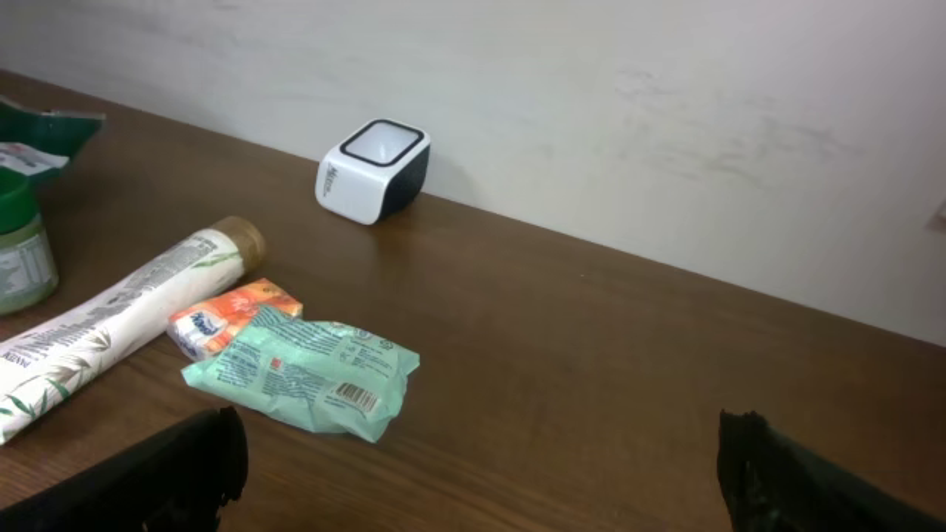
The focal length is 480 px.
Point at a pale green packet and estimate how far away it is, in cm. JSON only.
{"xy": [314, 371], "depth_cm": 29.0}
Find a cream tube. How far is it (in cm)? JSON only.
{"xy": [67, 349], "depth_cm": 27.3}
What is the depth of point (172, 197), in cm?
50.8
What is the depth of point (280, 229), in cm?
49.3
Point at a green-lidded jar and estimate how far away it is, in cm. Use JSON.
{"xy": [27, 268], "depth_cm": 31.9}
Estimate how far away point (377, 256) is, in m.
0.483
